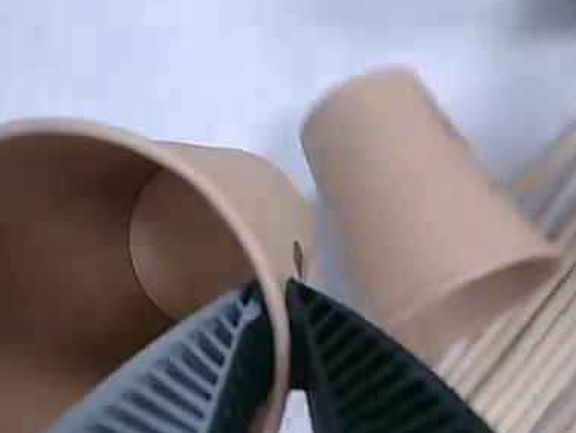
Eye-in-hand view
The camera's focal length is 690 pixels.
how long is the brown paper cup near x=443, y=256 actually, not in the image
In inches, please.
4.2 inches

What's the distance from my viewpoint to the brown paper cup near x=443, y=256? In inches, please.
8.4 inches

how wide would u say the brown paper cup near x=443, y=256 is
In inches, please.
2.2 inches

